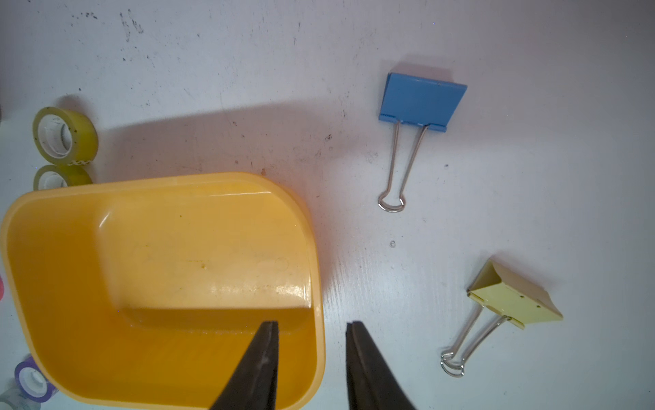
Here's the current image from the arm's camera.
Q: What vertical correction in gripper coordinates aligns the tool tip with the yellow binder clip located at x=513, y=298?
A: Down by 5.0cm
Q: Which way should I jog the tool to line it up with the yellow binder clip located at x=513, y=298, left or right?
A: Right
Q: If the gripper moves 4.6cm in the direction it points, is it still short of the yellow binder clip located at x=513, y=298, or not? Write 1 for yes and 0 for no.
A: 1
